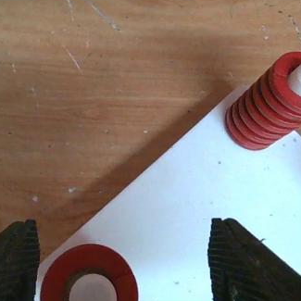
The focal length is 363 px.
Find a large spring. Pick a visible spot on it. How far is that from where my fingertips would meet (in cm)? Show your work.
Where the fingertips would meet: at (122, 235), depth ≈ 9.5 cm
Large spring: at (87, 298), depth ≈ 10.2 cm
Ahead = object depth − fingertip depth = 10.2 − 9.5 = 0.7 cm
Right of the fingertips ≈ -1.0 cm
Down from the fingertips ≈ 2.0 cm
Distance = √(ahead² + right² + down²) = √(0.7² + (-1.0)² + 2.0²) = 2.3 cm
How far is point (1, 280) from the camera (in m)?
0.07
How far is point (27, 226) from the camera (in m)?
0.09
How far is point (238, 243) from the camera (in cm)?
7.4
